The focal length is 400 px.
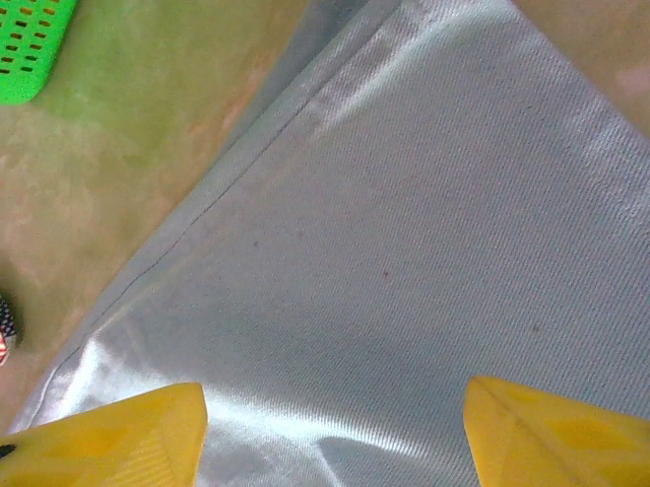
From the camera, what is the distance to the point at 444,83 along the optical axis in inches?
6.13

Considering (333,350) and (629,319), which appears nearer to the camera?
(629,319)

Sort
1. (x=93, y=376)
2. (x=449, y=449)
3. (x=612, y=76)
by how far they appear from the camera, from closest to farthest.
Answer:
(x=612, y=76), (x=449, y=449), (x=93, y=376)

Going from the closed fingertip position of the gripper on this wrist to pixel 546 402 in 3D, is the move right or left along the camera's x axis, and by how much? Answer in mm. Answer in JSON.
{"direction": "right", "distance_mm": 40}

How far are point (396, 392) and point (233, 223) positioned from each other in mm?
113

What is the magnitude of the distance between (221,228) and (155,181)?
5.3 centimetres

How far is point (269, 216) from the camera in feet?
0.64

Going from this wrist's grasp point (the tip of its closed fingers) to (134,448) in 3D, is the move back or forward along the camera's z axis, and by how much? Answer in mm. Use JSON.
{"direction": "back", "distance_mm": 30}

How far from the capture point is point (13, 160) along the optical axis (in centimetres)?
27.4

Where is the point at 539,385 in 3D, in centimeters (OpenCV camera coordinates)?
(8.1, 5.4, 15.0)

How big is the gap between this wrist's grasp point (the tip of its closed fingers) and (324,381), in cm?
10.0

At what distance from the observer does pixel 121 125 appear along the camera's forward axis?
229 mm

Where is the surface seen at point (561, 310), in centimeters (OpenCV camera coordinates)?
(8.7, 2.5, 14.6)

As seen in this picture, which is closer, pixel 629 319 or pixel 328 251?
pixel 629 319

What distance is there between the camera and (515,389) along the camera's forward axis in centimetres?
8.3

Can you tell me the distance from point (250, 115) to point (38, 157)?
172 millimetres

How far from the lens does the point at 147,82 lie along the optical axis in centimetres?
21.7

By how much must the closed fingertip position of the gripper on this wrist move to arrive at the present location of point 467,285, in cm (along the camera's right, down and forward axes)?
(5.4, -2.0, 6.5)

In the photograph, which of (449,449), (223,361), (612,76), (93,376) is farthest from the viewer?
(93,376)

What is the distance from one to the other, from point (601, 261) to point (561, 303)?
2.0cm

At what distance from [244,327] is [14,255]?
20.3cm

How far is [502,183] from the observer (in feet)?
0.49

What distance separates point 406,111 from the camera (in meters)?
0.16

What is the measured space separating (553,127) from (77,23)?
0.27 m

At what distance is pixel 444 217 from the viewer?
0.16 m

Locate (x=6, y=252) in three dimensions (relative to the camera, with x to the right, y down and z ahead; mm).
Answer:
(-237, 6, 288)
